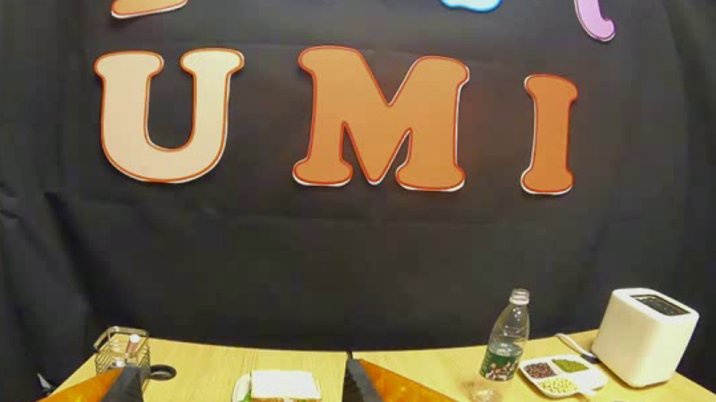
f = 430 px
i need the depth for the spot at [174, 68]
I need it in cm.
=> 76.2
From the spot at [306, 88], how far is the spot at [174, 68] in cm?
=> 27.5
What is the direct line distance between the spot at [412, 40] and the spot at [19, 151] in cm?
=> 90.3
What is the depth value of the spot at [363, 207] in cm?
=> 87.5
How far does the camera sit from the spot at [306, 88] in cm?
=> 82.0
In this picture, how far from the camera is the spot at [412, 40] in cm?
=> 83.5
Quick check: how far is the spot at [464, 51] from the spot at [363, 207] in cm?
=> 43.9
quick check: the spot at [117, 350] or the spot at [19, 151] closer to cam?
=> spot at [117, 350]
